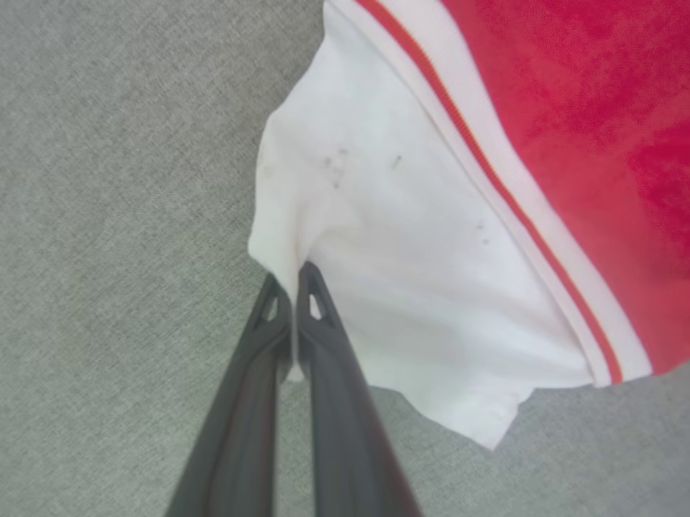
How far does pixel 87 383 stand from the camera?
13.5cm

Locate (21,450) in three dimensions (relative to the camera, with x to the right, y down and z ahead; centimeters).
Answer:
(-14.6, 8.8, 14.1)

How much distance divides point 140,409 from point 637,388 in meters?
0.195

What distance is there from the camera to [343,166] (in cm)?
11.6

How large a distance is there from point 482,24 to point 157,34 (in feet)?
0.362

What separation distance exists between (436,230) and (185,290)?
0.093 metres

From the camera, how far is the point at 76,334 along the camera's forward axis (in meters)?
0.131

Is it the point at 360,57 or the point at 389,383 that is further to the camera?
the point at 389,383

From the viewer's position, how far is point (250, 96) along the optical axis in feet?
0.383

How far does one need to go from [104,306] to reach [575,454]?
195 mm

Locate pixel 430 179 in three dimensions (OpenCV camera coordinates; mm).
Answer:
(27, -26, 117)

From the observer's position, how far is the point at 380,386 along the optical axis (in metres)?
0.131

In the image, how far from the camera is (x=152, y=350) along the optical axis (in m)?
0.132

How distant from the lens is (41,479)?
0.471ft

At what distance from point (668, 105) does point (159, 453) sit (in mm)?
229

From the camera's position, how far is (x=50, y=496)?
0.145 metres

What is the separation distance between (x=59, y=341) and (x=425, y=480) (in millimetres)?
159

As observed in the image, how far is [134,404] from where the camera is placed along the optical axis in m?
0.136

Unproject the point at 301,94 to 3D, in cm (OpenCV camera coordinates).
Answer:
(-1.4, -5.4, 11.3)

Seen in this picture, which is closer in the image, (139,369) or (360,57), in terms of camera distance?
(360,57)
